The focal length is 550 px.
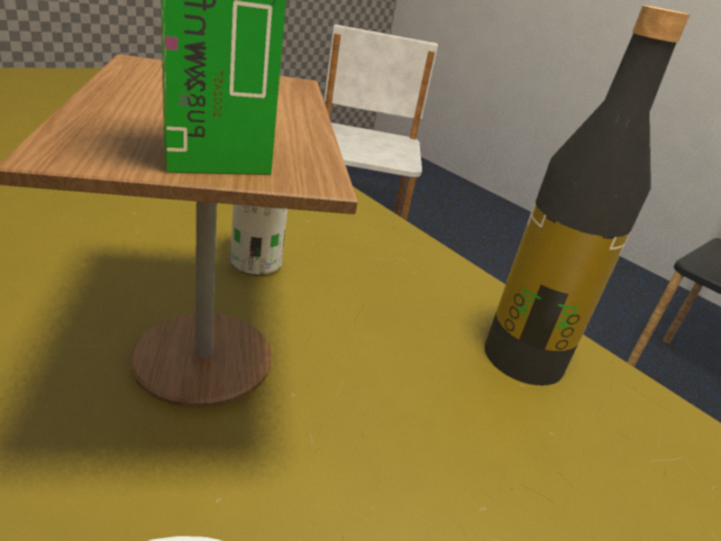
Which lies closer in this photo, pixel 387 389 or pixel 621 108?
pixel 621 108

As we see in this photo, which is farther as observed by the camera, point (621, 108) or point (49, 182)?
point (621, 108)

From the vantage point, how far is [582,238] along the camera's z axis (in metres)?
0.41

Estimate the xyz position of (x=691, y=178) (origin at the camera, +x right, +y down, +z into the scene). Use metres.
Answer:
(1.491, -0.416, 2.480)

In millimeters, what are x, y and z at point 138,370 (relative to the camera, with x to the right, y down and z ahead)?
(-167, 75, 413)

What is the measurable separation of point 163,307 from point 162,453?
0.16 meters

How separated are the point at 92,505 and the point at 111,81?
10.39 inches

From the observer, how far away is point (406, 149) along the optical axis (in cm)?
224.4

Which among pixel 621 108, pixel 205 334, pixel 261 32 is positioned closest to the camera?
pixel 261 32

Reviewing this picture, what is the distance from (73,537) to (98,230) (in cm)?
36.0

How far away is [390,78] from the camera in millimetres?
2263

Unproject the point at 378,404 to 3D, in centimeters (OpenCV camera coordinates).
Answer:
(1.5, 10.6, 43.5)

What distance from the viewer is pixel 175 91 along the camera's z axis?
0.769 feet

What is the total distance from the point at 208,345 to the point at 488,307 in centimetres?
29.7

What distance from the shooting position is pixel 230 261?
0.58 m

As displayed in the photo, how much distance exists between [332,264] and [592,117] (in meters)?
0.30

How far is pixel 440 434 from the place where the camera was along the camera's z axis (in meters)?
0.42

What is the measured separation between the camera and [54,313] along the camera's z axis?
0.46 metres

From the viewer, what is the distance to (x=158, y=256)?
563mm

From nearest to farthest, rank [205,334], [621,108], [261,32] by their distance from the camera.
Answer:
[261,32] < [621,108] < [205,334]

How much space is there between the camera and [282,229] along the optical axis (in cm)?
54.9

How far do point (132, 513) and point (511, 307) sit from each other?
1.057ft

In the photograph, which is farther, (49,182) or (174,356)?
(174,356)
